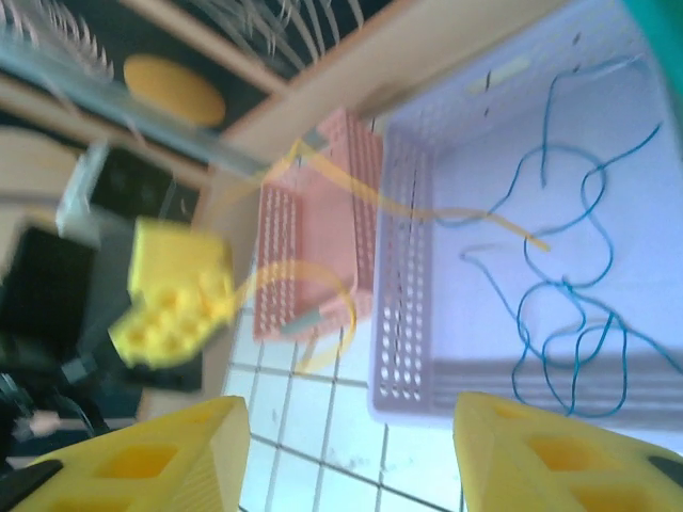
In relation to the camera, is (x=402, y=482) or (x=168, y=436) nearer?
(x=168, y=436)

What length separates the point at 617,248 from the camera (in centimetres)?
33.5

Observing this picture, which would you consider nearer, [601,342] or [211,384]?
[601,342]

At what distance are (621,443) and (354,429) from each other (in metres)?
0.46

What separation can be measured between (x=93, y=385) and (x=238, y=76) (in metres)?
0.61

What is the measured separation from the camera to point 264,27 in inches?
22.57

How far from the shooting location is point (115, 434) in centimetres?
7.2

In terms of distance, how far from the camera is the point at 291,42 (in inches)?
23.25

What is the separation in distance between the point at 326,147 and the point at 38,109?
1.630ft

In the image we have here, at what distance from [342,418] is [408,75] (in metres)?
0.48

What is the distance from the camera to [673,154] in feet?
1.06

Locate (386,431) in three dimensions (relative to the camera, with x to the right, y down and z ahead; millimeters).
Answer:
(50, 186, 458)

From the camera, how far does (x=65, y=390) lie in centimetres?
20.2

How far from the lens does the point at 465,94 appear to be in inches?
17.25

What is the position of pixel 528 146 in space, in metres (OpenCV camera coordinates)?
(0.190, -0.116, 0.426)

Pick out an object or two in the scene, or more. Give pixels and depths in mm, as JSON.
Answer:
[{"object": "purple basket", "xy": [400, 321], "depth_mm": 424}]

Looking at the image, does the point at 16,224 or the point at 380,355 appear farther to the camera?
the point at 16,224

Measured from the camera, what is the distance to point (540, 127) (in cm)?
42.2
